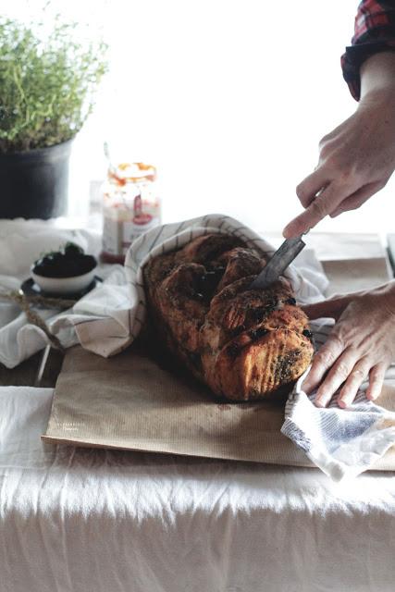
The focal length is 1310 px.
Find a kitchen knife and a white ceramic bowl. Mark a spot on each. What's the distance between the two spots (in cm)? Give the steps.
Kitchen knife: pixel (278, 263), depth ≈ 145.4 cm
White ceramic bowl: pixel (64, 283), depth ≈ 167.0 cm
Difference across the image ≈ 26.0 cm
Depth difference = 167.0 - 145.4 = 21.6 cm
Straight-line distance = √(difference across the image² + depth difference²) = √(26.0² + 21.6²) = 33.8 cm
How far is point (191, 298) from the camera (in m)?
1.467
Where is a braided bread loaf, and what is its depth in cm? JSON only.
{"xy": [228, 319], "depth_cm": 140.3}
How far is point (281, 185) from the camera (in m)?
2.130
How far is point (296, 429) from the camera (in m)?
1.340
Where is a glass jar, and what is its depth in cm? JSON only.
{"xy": [128, 207], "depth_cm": 179.7}
